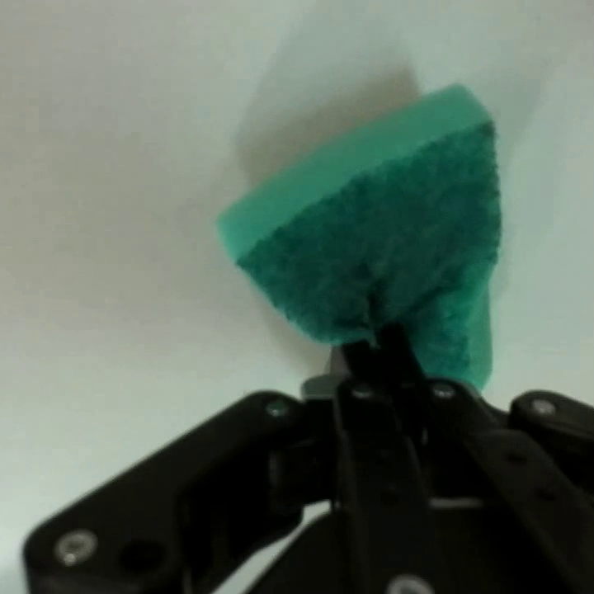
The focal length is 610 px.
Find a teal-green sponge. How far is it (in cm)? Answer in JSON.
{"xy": [407, 223], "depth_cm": 14.1}
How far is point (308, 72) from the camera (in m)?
0.144
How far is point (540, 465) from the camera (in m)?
0.096
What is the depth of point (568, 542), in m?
0.077
